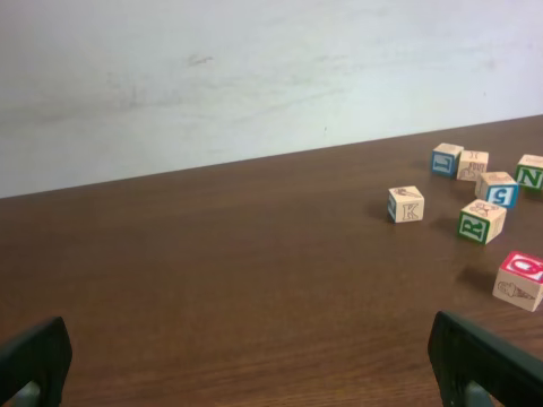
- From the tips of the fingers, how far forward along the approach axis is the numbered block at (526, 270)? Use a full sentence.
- Counting only the direction the gripper points, the numbered block at (526, 270) is ahead of the jaw tips by 165mm.
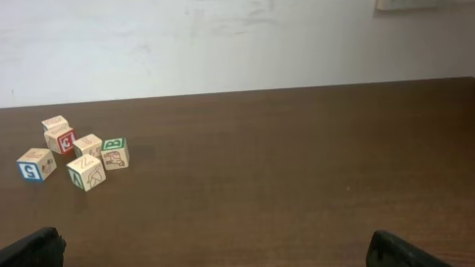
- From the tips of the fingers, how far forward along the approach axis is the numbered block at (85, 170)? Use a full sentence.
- Counting only the direction the gripper points, the numbered block at (85, 170) is ahead of the jaw tips by 252mm.
